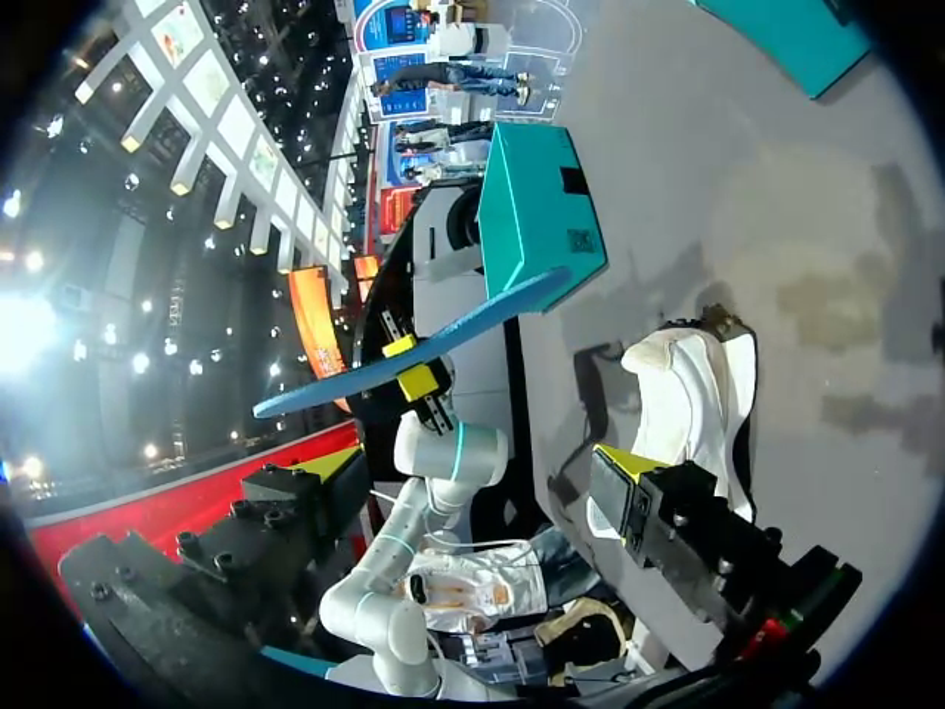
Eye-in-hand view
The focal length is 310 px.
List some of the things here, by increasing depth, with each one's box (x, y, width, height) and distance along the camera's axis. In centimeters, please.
1. teal box: [478, 124, 129, 188], 44.9 cm
2. orange banner: [288, 267, 62, 147], 655.3 cm

